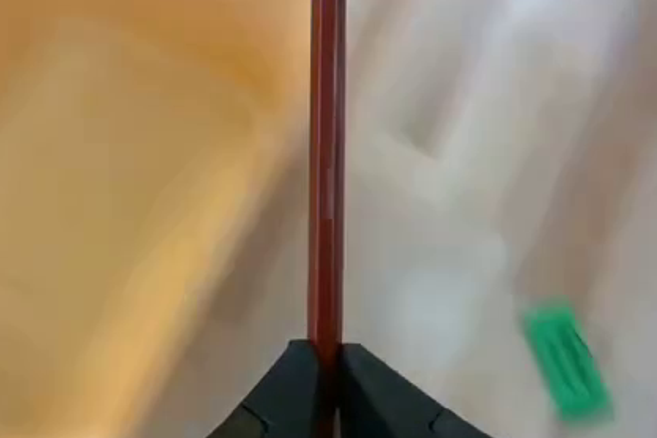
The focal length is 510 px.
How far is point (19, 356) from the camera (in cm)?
20.6
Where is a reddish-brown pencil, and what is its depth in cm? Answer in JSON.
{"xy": [325, 202], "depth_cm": 9.9}
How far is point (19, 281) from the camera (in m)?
0.212
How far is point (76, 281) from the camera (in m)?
0.212
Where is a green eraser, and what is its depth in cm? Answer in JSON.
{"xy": [560, 348], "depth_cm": 21.1}
